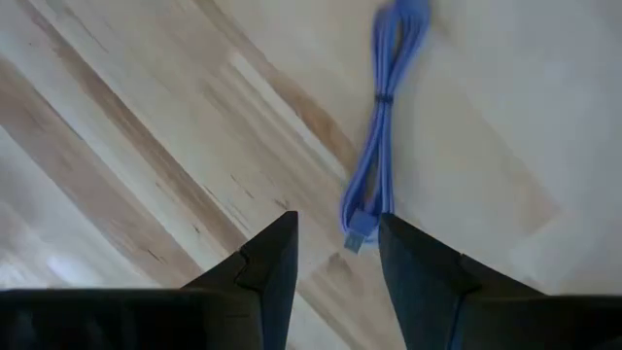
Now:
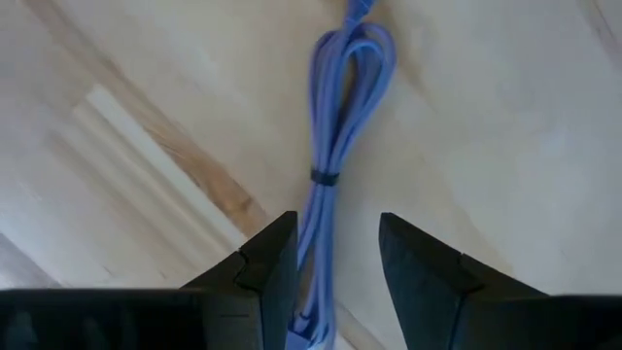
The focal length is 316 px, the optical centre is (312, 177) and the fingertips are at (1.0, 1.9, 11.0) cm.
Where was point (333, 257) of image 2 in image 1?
[391, 161]
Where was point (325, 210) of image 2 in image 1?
[385, 123]
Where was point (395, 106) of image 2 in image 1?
[432, 51]
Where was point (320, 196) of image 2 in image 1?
[381, 113]
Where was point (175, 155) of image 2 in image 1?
[282, 93]
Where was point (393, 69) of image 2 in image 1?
[427, 26]
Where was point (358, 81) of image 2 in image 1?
[405, 34]
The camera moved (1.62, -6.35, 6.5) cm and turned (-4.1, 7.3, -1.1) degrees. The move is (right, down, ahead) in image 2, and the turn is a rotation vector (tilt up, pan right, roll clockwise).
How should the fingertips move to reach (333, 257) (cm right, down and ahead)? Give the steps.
In image 1: (391, 161)
Lens distortion: small
Corrected for the turn = (391, 161) rotated by (4.1, -7.3, 1.1) degrees = (350, 140)
Shift in y = 140 − 257 = -117 px
Pixels from centre = 140 − 177 = -37 px
Depth = (focal length × move down − pixels from centre × move ahead) / shift = (316 × (-6.35) − (-37) × 6.5) / (-117) = (-2006.6 − (-240.5)) / (-117) = -1766.1 / (-117) = 15.1 cm
Right of the camera = (x − centre x) × depth / focal length = (333 − 312) × 15.1 / 316 = 1.0 cm
Down from the camera = (y − centre y) × depth / focal length = (257 − 177) × 15.1 / 316 = 3.8 cm
Offset = (right, down, depth) − fingertips = (1.0, 3.8, 15.1) − (1.0, 1.9, 11.0) = (0.0, 1.9, 4.1) cm
Would the fingertips close on that exact spot? no
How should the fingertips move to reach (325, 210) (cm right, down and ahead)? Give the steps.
In image 1: (385, 123)
Lens distortion: small
Corrected for the turn = (385, 123) rotated by (4.1, -7.3, 1.1) degrees = (346, 102)
Shift in y = 102 − 210 = -108 px
Pixels from centre = 102 − 177 = -75 px
Depth = (focal length × move down − pixels from centre × move ahead) / shift = (316 × (-6.35) − (-75) × 6.5) / (-108) = (-2006.6 − (-487.5)) / (-108) = -1519.1 / (-108) = 14.1 cm
Right of the camera = (x − centre x) × depth / focal length = (325 − 312) × 14.1 / 316 = 0.6 cm
Down from the camera = (y − centre y) × depth / focal length = (210 − 177) × 14.1 / 316 = 1.5 cm
Offset = (right, down, depth) − fingertips = (0.6, 1.5, 14.1) − (1.0, 1.9, 11.0) = (-0.4, -0.4, 3.1) cm
Would the fingertips close on that exact spot? no
